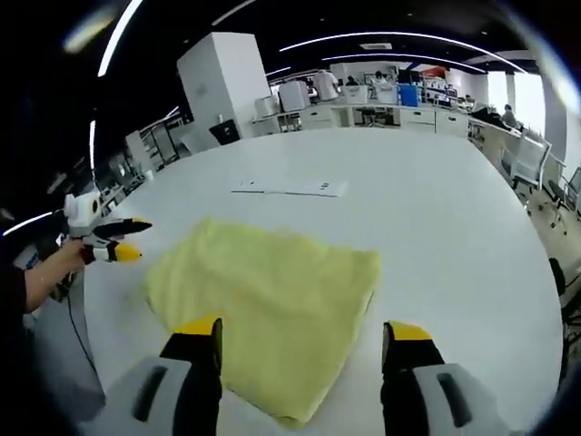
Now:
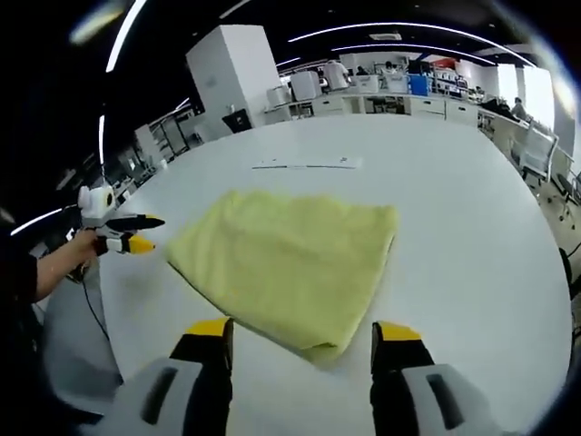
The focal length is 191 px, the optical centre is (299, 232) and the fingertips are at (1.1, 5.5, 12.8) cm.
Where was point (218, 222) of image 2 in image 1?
[189, 256]
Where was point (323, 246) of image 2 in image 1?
[295, 299]
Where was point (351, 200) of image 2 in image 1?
[330, 238]
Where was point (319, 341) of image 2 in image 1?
[284, 412]
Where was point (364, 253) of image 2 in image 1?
[340, 309]
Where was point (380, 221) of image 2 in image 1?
[360, 268]
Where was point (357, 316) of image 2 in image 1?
[327, 383]
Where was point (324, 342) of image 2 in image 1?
[287, 415]
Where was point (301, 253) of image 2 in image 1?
[273, 305]
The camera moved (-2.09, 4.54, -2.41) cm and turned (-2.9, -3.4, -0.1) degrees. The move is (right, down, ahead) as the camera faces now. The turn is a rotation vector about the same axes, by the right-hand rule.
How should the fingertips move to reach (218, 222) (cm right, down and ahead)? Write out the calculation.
Same point in image 1: (189, 256)
Lens distortion: too large to triangulate
Depth by eye ≈ 33.1 cm
Right of the camera ≈ -15.0 cm
Down from the camera ≈ -2.0 cm
Offset = (right, down, depth) - fingertips = (-15.0, -2.0, 33.1) - (1.1, 5.5, 12.8) = (-16.1, -7.5, 20.3) cm
Would the fingertips close on that exact spot? no
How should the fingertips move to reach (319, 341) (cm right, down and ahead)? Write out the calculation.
Same point in image 1: (284, 412)
Lens distortion: too large to triangulate
Depth by eye ≈ 14.4 cm
Right of the camera ≈ 1.7 cm
Down from the camera ≈ 9.3 cm
Offset = (right, down, depth) - fingertips = (1.7, 9.3, 14.4) - (1.1, 5.5, 12.8) = (0.6, 3.8, 1.6) cm
Would the fingertips close on that exact spot? no
